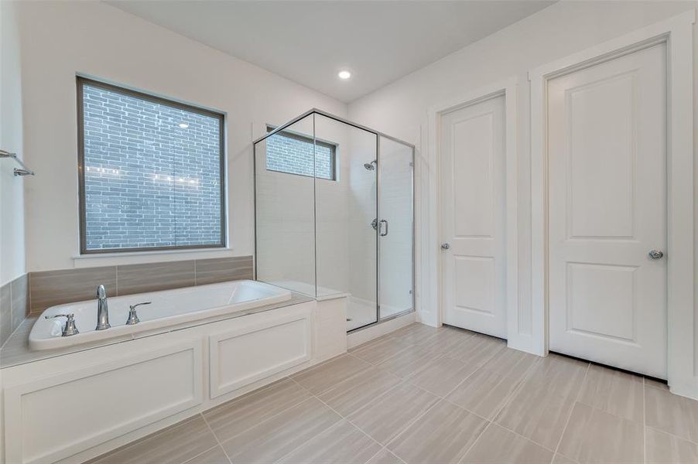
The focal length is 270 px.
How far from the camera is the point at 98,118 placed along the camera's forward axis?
2.14 meters

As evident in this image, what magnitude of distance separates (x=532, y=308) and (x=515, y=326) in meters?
0.22

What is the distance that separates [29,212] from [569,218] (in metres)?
3.88

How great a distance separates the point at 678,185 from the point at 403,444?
2233mm

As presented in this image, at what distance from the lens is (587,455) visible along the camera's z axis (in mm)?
1247

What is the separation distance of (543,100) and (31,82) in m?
3.71

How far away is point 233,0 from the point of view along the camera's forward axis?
2080 millimetres

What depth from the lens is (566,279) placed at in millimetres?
2170

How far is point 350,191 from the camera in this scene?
10.5ft

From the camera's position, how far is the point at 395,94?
3.29m

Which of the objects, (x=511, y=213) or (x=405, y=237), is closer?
(x=511, y=213)

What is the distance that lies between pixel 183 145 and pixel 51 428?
2.17 meters

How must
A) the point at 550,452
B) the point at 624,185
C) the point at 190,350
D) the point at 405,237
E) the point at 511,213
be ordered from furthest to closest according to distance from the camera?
the point at 405,237 > the point at 511,213 > the point at 624,185 > the point at 190,350 > the point at 550,452

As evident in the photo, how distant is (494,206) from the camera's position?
2564mm

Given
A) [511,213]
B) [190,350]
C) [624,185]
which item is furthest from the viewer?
[511,213]

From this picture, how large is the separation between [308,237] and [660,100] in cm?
277

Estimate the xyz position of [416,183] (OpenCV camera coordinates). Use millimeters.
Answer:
(761, -544, 3088)

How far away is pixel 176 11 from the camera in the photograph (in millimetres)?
2195

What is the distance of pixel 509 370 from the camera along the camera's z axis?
2006 millimetres

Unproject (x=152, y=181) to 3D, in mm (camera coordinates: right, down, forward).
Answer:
(-1705, -439, 2379)

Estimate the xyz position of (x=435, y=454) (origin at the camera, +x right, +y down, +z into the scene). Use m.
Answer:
(0.40, 1.03, 1.27)

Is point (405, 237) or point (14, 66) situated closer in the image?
point (14, 66)
